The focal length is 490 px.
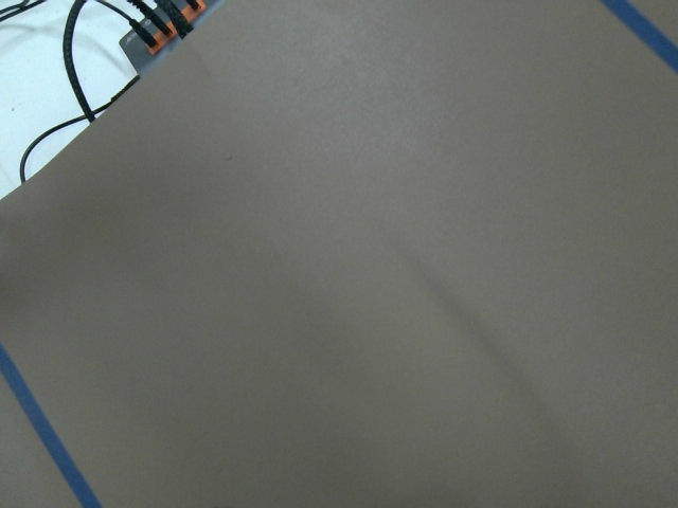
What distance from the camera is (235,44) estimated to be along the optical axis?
29.7 centimetres

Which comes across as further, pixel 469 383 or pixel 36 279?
pixel 36 279

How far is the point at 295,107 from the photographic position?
0.29m

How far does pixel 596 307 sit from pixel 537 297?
0.095ft

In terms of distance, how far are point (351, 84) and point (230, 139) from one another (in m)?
0.08

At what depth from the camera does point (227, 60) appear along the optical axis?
0.973 feet

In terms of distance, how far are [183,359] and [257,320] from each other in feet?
0.16

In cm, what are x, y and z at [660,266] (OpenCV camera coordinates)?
(16.0, 0.7, 24.5)

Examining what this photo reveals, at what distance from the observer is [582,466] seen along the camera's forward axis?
9.36 inches

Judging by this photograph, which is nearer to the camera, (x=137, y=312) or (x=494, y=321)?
(x=494, y=321)

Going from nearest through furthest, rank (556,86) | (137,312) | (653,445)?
(653,445) → (556,86) → (137,312)

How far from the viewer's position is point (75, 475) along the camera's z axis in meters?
0.28

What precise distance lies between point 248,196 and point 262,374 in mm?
101

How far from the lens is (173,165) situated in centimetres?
29.5

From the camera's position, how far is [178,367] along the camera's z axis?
0.911ft

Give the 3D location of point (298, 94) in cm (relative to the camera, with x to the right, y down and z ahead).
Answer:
(-2.5, -9.3, 28.7)

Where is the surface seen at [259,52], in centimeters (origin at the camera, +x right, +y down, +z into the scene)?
(-4.9, -12.0, 29.4)

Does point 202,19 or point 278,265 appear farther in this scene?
point 202,19

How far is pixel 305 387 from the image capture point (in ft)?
0.86

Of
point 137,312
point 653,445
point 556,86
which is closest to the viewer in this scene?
point 653,445

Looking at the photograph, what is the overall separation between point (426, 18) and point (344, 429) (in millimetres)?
232

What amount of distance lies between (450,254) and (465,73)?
0.10m

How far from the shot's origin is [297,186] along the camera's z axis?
28.1 centimetres
